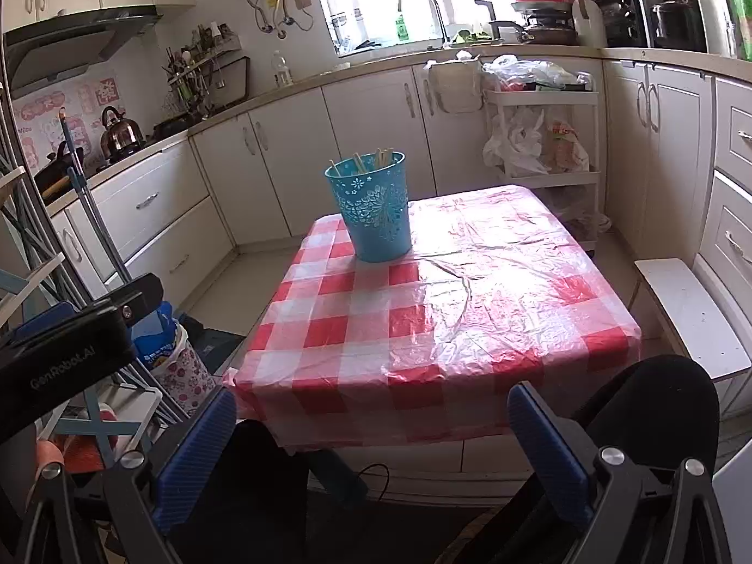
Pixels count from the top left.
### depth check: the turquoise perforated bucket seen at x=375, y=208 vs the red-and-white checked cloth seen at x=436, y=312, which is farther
The turquoise perforated bucket

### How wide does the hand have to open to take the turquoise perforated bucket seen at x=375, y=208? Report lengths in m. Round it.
Around 0.11 metres

